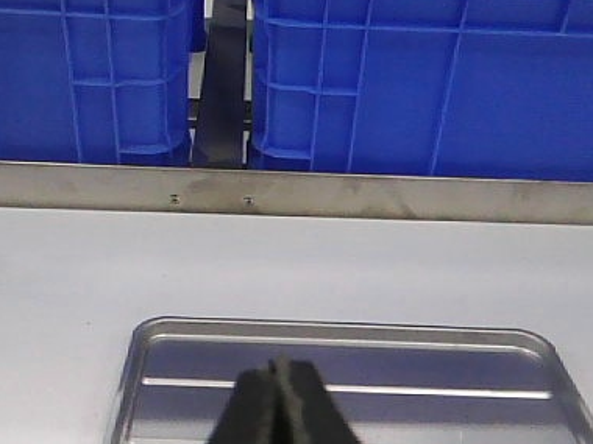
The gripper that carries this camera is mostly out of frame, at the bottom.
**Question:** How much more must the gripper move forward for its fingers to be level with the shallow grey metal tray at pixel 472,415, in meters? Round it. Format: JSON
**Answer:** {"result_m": 0.23}

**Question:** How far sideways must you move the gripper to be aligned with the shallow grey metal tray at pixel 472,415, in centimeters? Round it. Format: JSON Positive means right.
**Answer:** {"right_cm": 10}

